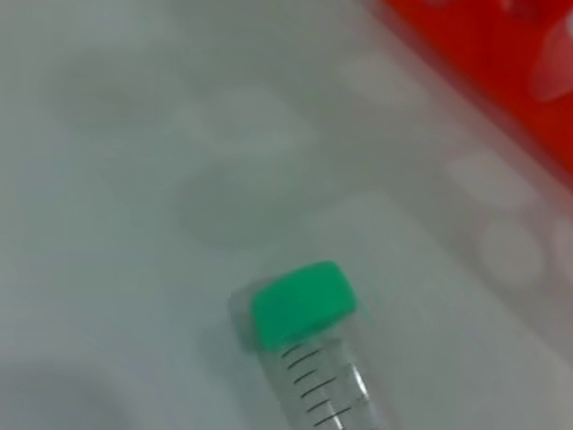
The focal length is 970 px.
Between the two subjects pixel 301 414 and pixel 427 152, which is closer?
pixel 301 414

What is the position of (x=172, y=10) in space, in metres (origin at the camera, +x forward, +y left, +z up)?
(0.232, 0.027, 0.049)

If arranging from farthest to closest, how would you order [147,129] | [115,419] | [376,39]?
1. [376,39]
2. [147,129]
3. [115,419]

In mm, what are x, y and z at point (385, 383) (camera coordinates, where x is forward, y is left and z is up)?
(211, -21, -36)

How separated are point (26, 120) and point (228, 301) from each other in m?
0.059

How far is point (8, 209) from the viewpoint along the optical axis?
0.659ft

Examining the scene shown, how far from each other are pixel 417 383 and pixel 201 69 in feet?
0.287

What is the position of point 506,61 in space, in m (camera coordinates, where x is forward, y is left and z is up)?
(0.246, -0.055, 0.039)

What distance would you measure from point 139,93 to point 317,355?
7.2 centimetres

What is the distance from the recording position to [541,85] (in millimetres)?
241

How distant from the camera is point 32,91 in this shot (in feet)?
0.698

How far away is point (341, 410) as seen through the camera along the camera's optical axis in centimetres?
20.0

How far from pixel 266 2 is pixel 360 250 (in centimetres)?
6.8

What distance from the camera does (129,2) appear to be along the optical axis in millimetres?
229

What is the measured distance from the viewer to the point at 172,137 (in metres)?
0.219

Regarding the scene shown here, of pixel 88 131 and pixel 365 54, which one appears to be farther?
pixel 365 54

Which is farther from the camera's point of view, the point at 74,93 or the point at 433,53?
the point at 433,53

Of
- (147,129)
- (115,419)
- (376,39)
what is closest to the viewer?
(115,419)

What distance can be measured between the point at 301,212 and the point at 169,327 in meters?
0.042

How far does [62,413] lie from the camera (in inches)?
7.41

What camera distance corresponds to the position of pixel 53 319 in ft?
0.639

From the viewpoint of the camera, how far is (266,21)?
0.784 feet

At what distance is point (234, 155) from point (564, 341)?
0.287ft
